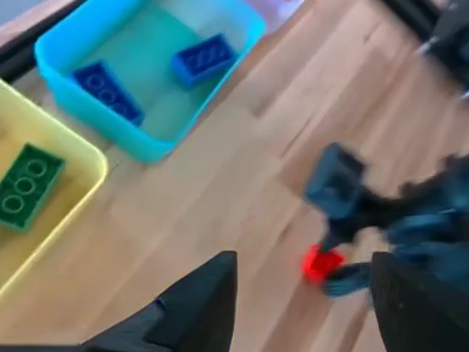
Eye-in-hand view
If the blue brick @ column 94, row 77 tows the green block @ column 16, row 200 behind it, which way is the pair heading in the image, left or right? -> right
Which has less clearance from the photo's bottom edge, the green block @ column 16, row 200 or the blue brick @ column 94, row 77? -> the green block
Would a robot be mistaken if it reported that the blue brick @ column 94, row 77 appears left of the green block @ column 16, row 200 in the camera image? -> yes
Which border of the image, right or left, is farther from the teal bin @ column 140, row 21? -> right
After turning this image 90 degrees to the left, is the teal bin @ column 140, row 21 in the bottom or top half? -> bottom
